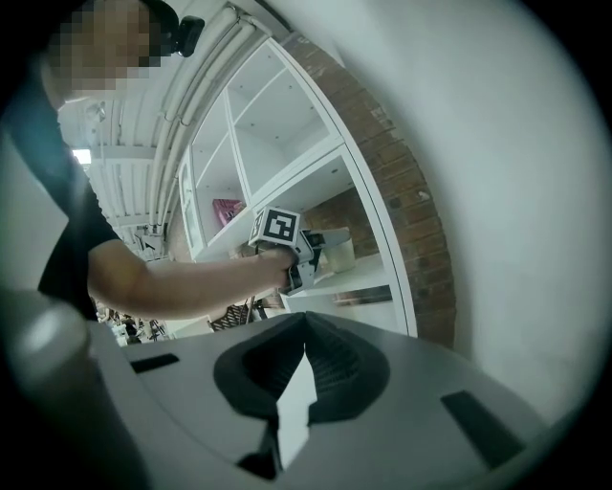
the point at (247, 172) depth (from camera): 15.0 inches
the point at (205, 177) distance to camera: 22.6 inches
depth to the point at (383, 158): 17.5 inches
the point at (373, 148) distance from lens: 17.9 inches
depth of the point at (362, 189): 8.8 inches
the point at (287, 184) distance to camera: 12.0 inches
